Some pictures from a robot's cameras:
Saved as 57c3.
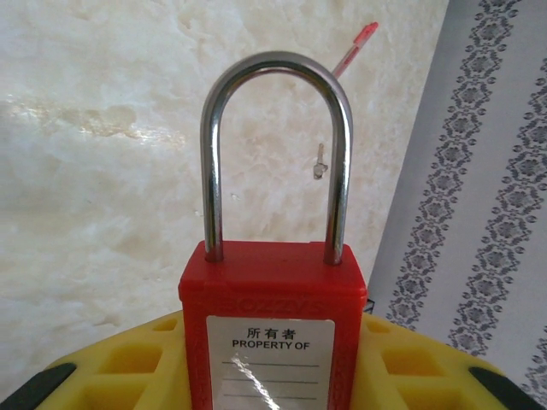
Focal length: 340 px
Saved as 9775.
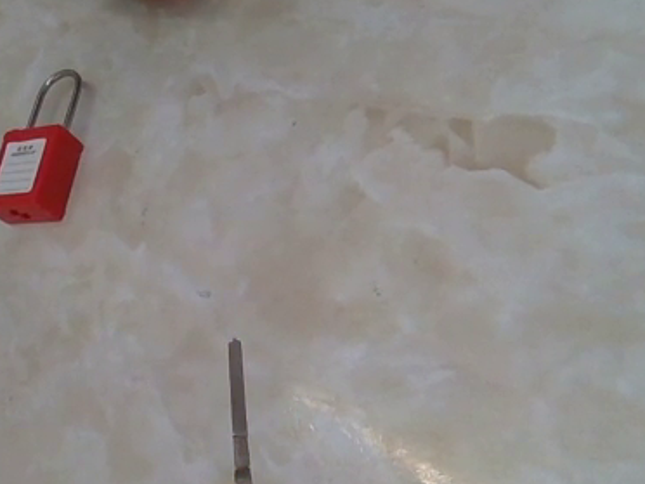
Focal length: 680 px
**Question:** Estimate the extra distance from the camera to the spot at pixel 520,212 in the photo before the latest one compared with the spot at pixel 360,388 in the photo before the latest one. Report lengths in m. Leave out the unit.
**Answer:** 0.540

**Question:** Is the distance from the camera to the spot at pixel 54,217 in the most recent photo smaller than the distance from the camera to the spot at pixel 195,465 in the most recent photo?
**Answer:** No.

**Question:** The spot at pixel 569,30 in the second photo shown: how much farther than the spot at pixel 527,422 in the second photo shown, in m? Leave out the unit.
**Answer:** 0.054

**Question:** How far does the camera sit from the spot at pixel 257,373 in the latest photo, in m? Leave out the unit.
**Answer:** 0.257

